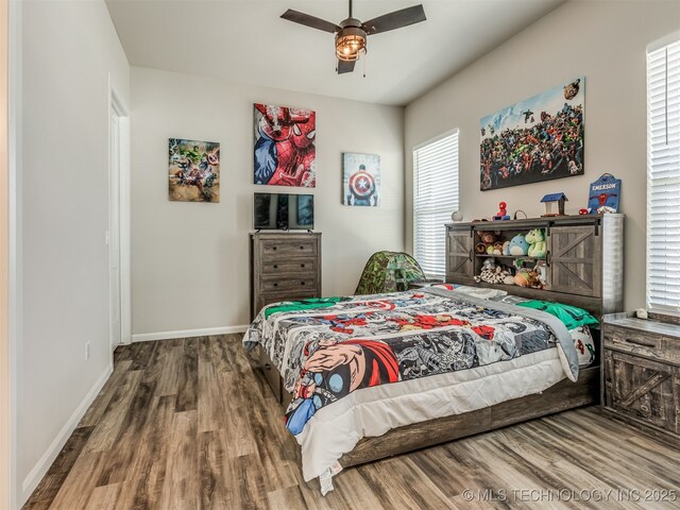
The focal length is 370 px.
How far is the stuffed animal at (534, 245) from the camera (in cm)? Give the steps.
Endpoints: (535, 228), (535, 257)
Physical size ≈ 26.4 cm
Size in the image = 257 - 228 = 29 px
Depth = focal length × physical size / size in the image = 370 × 26.4 / 29 = 336.8 cm
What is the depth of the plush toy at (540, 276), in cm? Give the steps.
Endpoints: (540, 259), (542, 289)
Physical size ≈ 26.4 cm
Size in the image = √((542 - 540)² + (289 - 259)²) = 30 px
Depth = focal length × physical size / size in the image = 370 × 26.4 / 30 = 325.6 cm
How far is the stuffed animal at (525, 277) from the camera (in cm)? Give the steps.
Endpoints: (513, 278), (538, 279)
Physical size ≈ 23.5 cm
Size in the image = √((538 - 513)² + (279 - 278)²) = 25 px
Depth = focal length × physical size / size in the image = 370 × 23.5 / 25 = 347.8 cm
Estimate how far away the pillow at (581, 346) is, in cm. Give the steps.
Endpoints: (579, 326), (590, 365)
Physical size ≈ 28.5 cm
Size in the image = √((590 - 579)² + (365 - 326)²) = 41 px
Depth = focal length × physical size / size in the image = 370 × 28.5 / 41 = 257.2 cm
